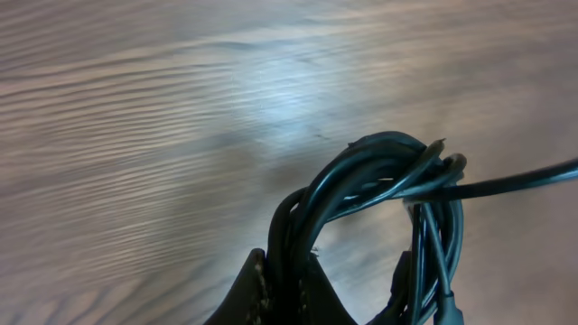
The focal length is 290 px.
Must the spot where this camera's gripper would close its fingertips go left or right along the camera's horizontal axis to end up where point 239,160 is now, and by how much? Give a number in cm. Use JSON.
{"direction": "left", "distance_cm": 3.8}

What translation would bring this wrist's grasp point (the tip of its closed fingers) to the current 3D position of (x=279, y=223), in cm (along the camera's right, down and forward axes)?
(-0.3, -1.4, 0.1)

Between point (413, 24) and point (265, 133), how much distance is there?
149 mm

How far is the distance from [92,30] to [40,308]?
20.6 cm

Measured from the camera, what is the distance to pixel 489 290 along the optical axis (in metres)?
0.263

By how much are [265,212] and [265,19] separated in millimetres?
148

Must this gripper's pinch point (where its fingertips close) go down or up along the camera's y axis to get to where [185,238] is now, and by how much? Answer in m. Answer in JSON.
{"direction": "down", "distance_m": 0.024}

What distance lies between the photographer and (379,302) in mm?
250

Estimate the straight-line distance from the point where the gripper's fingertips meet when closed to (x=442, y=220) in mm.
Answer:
81

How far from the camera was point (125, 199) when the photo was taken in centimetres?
21.6

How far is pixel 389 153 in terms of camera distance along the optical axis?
0.104 m

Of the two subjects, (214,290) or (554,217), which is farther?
(554,217)

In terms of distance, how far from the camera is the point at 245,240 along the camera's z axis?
0.230 meters

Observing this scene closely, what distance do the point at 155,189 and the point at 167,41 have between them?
109 mm

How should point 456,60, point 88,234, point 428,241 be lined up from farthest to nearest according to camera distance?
point 456,60, point 88,234, point 428,241

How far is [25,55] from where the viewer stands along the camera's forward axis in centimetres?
20.1

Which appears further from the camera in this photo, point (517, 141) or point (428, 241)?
point (517, 141)

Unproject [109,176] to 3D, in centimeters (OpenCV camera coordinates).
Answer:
(-13.2, 1.0, 21.4)

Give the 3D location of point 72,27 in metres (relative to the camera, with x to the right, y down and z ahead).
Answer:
(-0.152, -0.095, 0.203)

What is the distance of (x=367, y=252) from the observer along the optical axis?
0.803ft

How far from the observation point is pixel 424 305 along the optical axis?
0.134m

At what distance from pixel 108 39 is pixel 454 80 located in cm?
27.1

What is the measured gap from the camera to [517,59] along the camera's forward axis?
0.251 meters

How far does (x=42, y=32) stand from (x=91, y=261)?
16.6 cm

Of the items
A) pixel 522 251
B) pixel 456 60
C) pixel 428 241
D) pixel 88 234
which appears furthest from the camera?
pixel 522 251

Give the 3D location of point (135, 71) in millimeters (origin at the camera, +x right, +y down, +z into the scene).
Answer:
(-112, -66, 211)

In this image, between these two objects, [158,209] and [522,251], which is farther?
[522,251]
